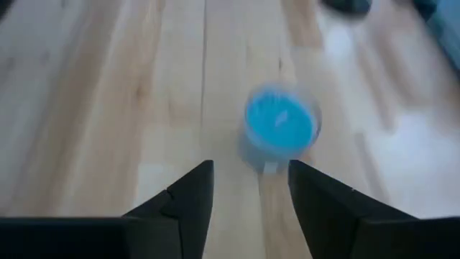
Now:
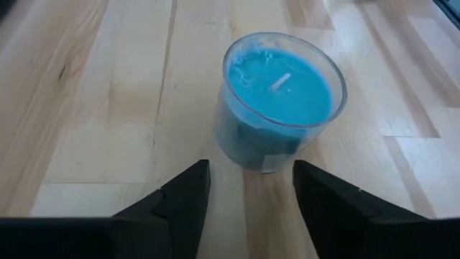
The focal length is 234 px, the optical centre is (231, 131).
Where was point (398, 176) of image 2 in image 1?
[362, 160]
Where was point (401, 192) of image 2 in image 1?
[362, 170]
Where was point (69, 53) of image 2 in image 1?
[140, 79]
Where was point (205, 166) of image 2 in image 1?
on the gripper
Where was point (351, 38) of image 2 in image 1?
[339, 56]
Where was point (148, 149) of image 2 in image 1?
[197, 142]
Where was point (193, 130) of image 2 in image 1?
[224, 130]
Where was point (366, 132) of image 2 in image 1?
[342, 129]
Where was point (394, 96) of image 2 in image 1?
[367, 102]
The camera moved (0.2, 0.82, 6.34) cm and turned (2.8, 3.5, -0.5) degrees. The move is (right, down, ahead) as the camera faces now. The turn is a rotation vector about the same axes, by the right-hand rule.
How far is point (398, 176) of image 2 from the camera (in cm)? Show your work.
In image 1: (362, 160)
Lens distortion: small
Without the rotation = (362, 160) rotated by (-2.8, -3.5, 0.5) degrees = (344, 172)
Disparity in x = 344 − 398 = -54 px
Pixels from centre = 344 − 231 = 113 px
Depth = (focal length × move right − pixels from centre × move ahead) ÷ disparity = (234 × 0.2 − 113 × 6.34) ÷ (-54) = (46.8 − 716.42) ÷ (-54) = -669.62 ÷ (-54) = 12.4 cm
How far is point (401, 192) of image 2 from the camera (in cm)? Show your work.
In image 1: (362, 170)
Lens distortion: small
Without the rotation = (362, 170) rotated by (-2.8, -3.5, 0.5) degrees = (345, 181)
Disparity in x = 345 − 401 = -56 px
Pixels from centre = 345 − 231 = 114 px
Depth = (focal length × move right − pixels from centre × move ahead) ÷ disparity = (234 × 0.2 − 114 × 6.34) ÷ (-56) = (46.8 − 722.76) ÷ (-56) = -675.96 ÷ (-56) = 12.1 cm
